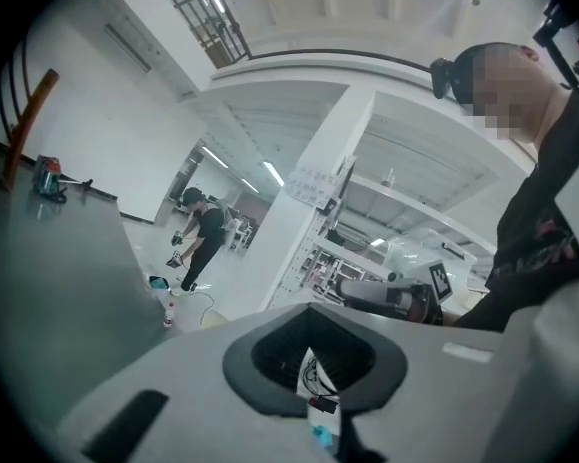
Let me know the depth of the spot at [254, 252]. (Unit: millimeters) 803 mm
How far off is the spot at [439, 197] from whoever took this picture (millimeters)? 1588 mm
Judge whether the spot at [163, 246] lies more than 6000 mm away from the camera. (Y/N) N
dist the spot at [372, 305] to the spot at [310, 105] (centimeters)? 218.2 cm
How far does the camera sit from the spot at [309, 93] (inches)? 53.7 in
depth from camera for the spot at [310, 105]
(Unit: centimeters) 155.6 cm
